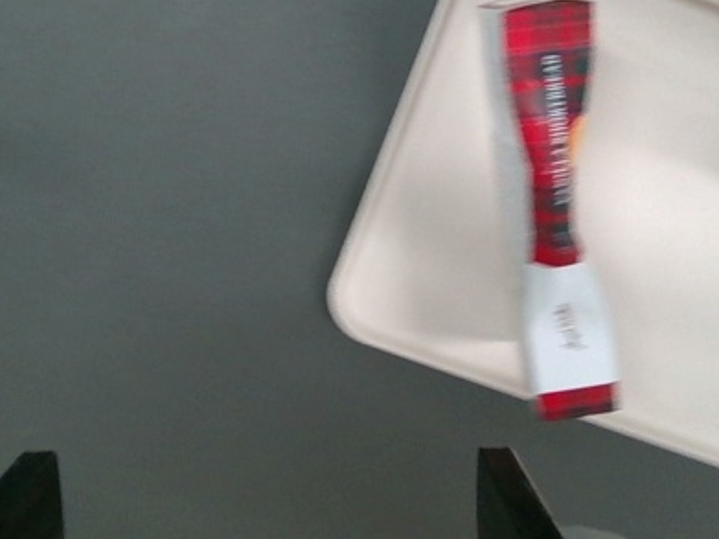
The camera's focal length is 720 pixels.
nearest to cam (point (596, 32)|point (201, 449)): point (596, 32)
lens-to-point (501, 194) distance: 438 mm
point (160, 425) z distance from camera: 496 mm
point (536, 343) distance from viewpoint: 381 mm
